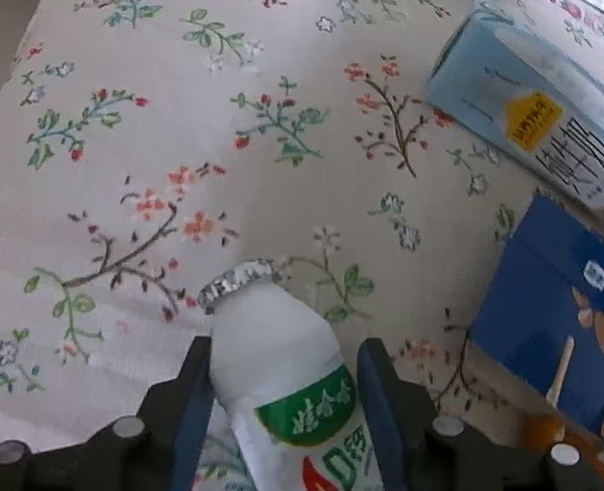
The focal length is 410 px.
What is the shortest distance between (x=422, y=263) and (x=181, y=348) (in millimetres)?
91

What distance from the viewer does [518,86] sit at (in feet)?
0.471

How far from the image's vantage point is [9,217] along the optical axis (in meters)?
0.126

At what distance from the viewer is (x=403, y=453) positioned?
0.236 feet

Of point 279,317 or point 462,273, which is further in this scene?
point 462,273

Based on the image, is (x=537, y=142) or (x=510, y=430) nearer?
(x=510, y=430)

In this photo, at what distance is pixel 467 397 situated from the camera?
134 millimetres

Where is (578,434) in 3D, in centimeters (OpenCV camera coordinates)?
(10.5, 7.0, 11.6)

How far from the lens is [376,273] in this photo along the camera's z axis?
14.4cm

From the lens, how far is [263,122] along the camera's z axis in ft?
0.516

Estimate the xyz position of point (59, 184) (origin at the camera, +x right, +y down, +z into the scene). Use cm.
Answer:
(-9.1, -2.3, 13.4)

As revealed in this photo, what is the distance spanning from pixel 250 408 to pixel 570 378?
11.4cm

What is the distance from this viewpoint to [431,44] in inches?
7.52

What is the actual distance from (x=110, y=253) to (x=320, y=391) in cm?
8.4

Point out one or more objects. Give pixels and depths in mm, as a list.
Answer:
- white drink bottle (304, 416): 98 mm

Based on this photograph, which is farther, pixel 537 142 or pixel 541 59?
pixel 537 142

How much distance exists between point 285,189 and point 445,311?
2.91 inches

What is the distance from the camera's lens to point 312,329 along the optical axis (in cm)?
10.8
